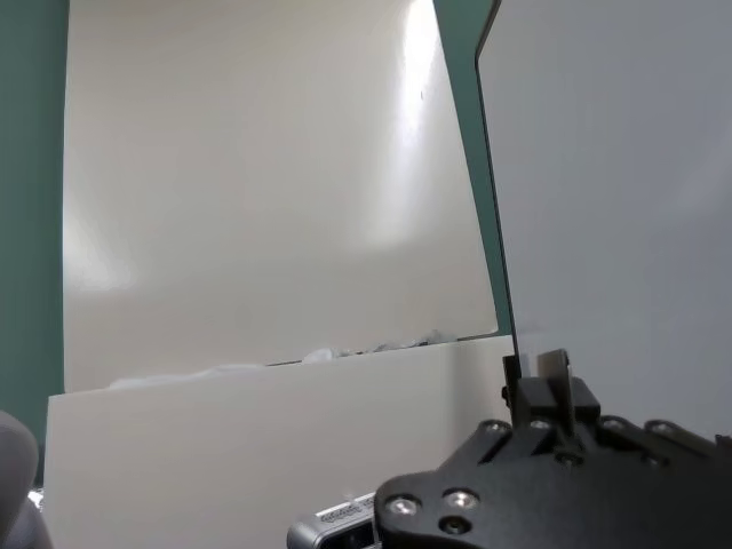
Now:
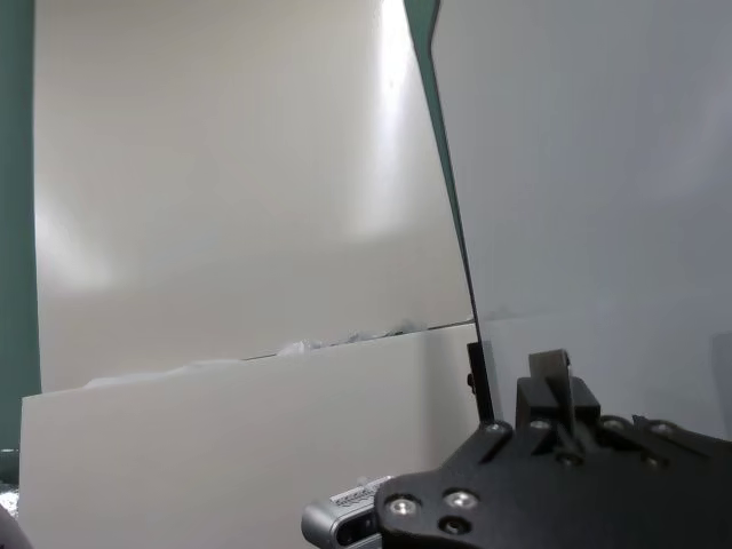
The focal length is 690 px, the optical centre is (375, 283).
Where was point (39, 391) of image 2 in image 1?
[63, 391]
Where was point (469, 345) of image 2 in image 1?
[505, 358]
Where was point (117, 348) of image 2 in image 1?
[141, 350]
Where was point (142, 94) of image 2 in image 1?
[171, 99]
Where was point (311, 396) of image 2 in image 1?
[338, 404]
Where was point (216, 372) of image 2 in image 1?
[243, 377]
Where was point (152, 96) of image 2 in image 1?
[182, 101]
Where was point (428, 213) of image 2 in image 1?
[454, 224]
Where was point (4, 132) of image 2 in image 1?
[32, 132]
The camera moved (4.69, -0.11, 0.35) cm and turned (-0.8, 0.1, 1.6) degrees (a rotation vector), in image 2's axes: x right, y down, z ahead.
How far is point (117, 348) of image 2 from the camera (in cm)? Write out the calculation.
In image 1: (141, 350)
Lens distortion: small
Corrected for the turn = (141, 350) rotated by (0.8, -0.1, -1.6) degrees = (142, 347)
Disparity in x = 142 − 117 = 25 px
Pixels from centre = 142 − 375 = -233 px
Depth = (focal length × move right − pixels from centre × move ahead) / disparity = (690 × 4.69 − (-233) × 0.35) / 25 = (3236.1 − (-81.55)) / 25 = 3317.65 / 25 = 132.7 cm
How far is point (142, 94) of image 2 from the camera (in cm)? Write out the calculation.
In image 1: (171, 99)
Lens distortion: small
Corrected for the turn = (171, 99) rotated by (0.8, -0.1, -1.6) degrees = (164, 94)
Disparity in x = 164 − 142 = 22 px
Pixels from centre = 164 − 375 = -211 px
Depth = (focal length × move right − pixels from centre × move ahead) / disparity = (690 × 4.69 − (-211) × 0.35) / 22 = (3236.1 − (-73.85)) / 22 = 3309.95 / 22 = 150.5 cm
